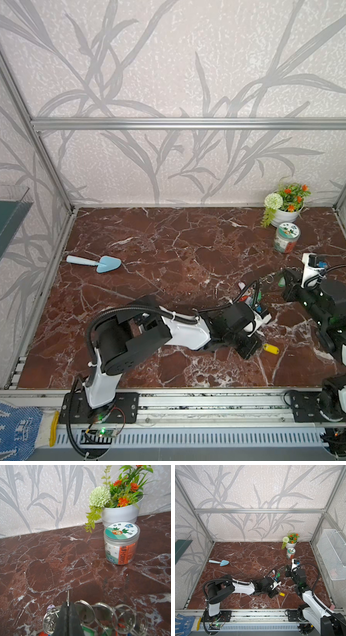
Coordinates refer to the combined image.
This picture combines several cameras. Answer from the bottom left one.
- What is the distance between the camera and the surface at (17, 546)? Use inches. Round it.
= 19
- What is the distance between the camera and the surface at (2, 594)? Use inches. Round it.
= 12
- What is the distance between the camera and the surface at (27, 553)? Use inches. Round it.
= 17
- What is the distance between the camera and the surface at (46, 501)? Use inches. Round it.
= 19
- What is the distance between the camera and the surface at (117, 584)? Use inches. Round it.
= 11
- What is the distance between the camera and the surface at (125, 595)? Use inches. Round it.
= 10
